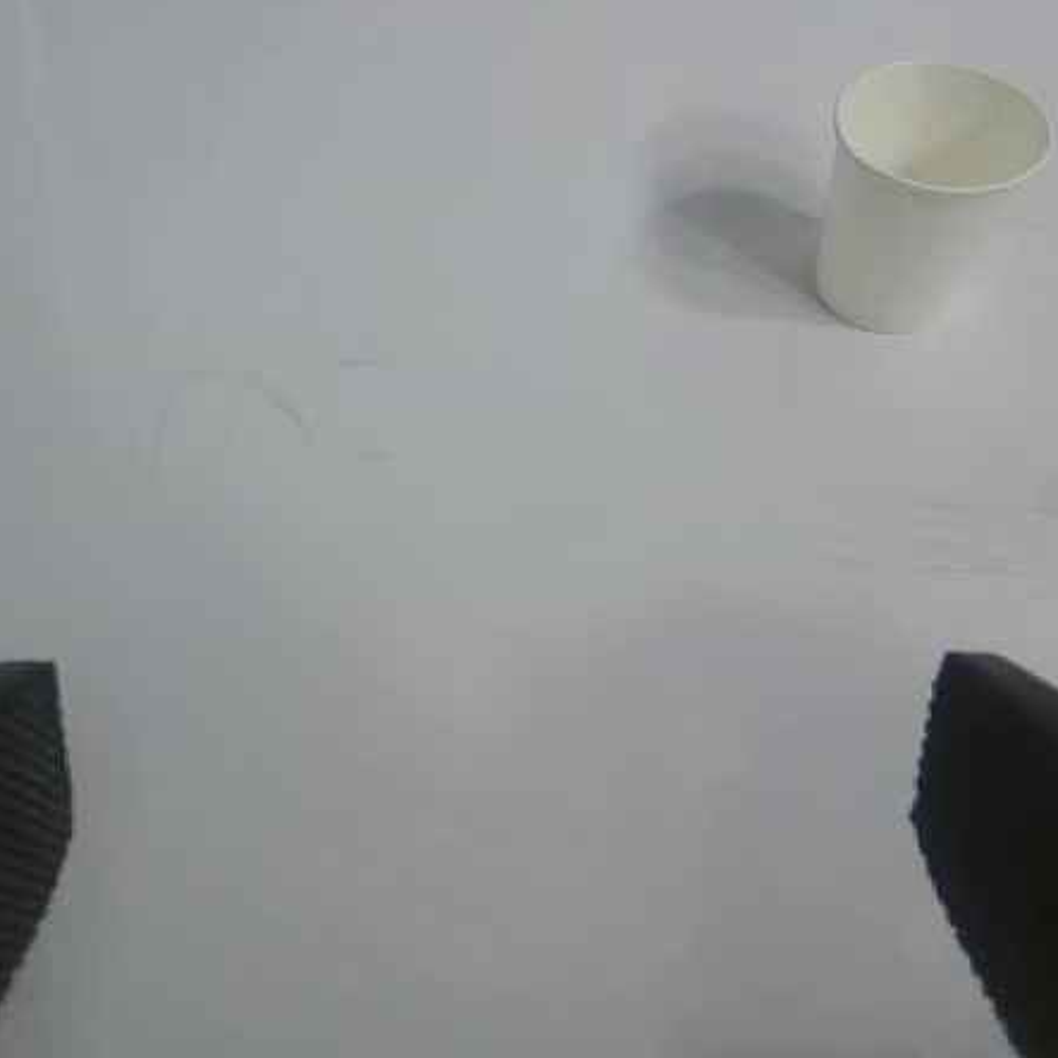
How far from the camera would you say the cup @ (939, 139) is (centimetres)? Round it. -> Approximately 48 cm.
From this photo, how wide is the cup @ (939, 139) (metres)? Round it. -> Approximately 0.07 m.
